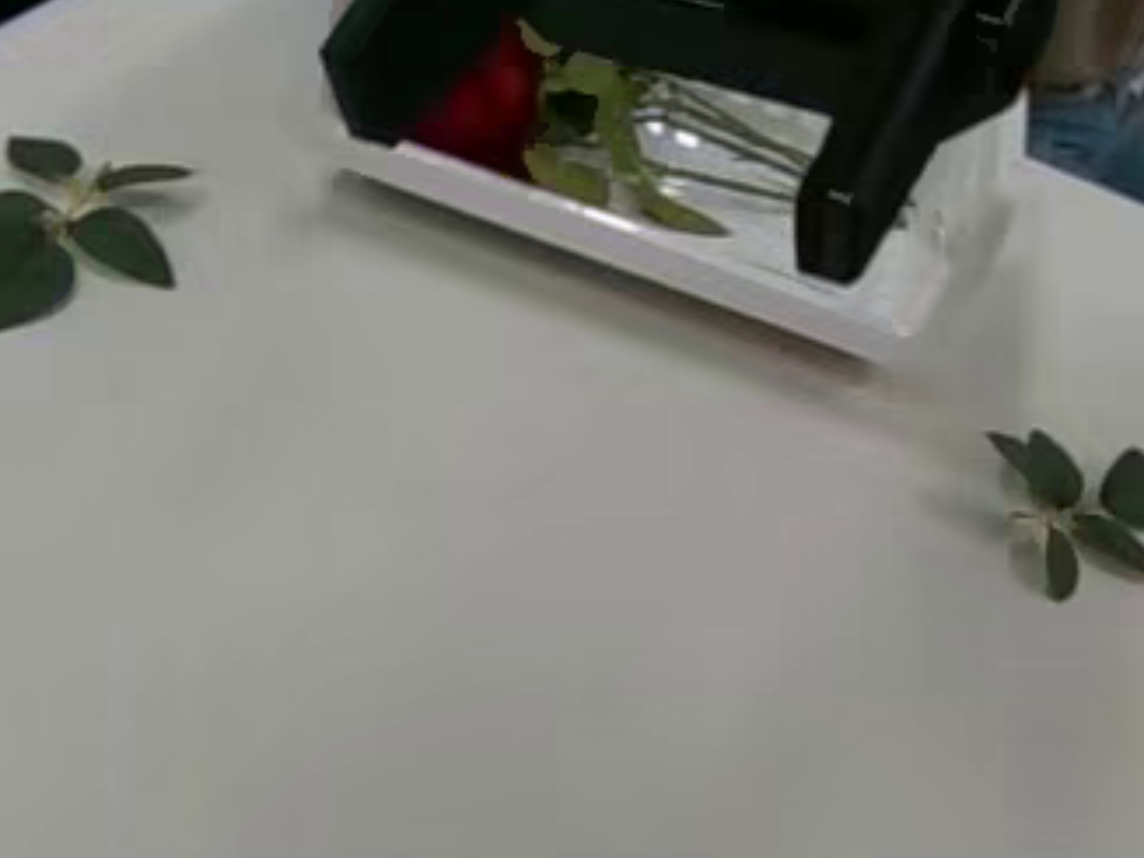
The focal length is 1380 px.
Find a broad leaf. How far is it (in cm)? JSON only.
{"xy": [120, 243], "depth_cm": 62.9}
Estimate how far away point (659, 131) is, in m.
0.853
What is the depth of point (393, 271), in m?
0.686
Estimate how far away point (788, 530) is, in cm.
63.2
